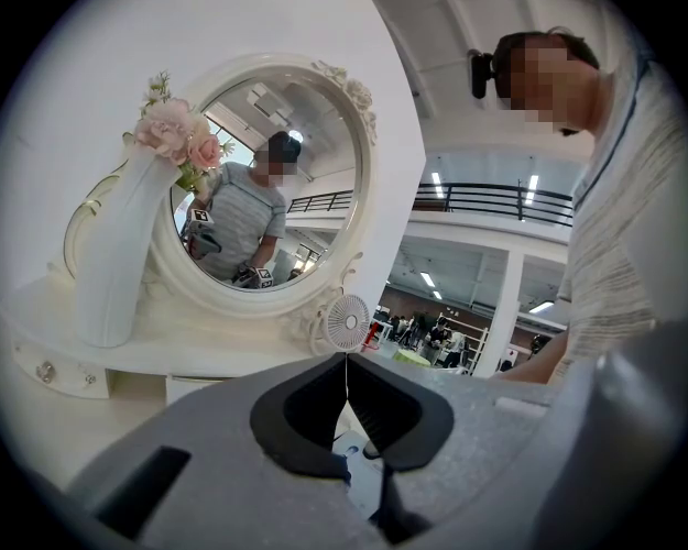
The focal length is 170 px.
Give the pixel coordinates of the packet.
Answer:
(355, 450)

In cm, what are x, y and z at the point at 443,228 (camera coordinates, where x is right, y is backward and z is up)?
(162.6, -243.8, 76.7)

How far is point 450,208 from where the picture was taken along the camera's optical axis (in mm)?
2653

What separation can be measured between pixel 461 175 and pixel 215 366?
5199mm

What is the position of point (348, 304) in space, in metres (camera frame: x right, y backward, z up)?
(0.012, -0.438, -0.078)

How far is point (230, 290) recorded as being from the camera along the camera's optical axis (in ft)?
0.969

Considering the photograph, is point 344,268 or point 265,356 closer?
point 265,356

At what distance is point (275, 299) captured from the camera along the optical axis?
0.363 m

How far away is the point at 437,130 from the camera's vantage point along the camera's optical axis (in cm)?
282.7

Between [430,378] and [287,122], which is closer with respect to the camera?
[430,378]

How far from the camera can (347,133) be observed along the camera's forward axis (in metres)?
0.430

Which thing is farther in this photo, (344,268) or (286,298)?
(344,268)

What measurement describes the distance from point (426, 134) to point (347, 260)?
15.318ft

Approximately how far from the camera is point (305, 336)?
0.449 metres

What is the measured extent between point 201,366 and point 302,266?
1.034ft

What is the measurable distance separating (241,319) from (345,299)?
0.252 meters

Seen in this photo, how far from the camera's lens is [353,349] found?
0.433 meters

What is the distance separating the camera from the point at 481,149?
2.469 metres
